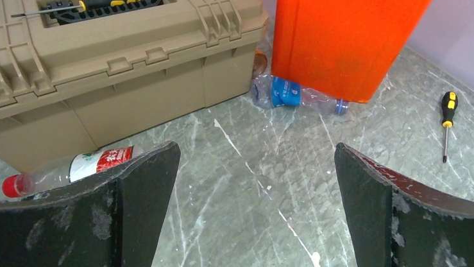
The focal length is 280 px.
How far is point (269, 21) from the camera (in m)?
0.798
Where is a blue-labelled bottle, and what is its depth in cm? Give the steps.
Position in the image: (276, 92)
Edge pixels: (251, 86), (340, 114)
Span in the image = sqrt((340 - 251)**2 + (114 - 86)**2) = 93 px
True span ~ 19.6 cm
Distance = focal length * true span / span in the image = 280 * 19.6 / 93 = 59.0 cm
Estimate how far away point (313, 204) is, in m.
0.450
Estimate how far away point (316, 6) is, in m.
0.468
